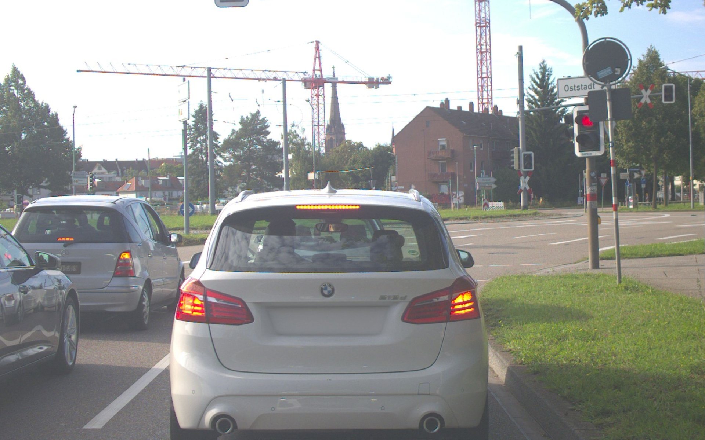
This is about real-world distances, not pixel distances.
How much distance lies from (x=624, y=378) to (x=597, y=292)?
8127mm

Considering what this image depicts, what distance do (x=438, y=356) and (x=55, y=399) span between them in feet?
13.5

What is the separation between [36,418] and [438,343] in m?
3.58

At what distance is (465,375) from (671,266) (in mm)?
18261

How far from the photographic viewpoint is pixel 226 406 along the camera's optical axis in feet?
21.1

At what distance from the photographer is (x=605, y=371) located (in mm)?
9606

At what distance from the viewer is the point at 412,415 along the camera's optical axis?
253 inches

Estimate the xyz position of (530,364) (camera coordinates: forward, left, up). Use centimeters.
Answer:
(1028, -147, -121)

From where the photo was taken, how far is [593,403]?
8.17 metres

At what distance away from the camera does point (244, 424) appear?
253 inches

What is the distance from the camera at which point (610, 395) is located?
27.8ft

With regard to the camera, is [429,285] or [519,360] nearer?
[429,285]

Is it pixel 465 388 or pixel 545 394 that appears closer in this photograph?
pixel 465 388

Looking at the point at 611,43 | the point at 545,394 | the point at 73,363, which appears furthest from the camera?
the point at 611,43

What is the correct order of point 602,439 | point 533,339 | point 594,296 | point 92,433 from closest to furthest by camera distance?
1. point 602,439
2. point 92,433
3. point 533,339
4. point 594,296

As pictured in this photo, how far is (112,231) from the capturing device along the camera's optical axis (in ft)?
46.4

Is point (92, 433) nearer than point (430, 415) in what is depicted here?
No

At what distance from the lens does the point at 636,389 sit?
8406mm

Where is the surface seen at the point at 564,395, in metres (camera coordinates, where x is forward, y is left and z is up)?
(8.64, -1.47, -1.23)

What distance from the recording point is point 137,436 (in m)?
8.13

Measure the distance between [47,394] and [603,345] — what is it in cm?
485

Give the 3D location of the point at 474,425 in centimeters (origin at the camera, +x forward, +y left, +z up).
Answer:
(649, -64, -107)

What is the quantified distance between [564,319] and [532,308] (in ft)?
4.94
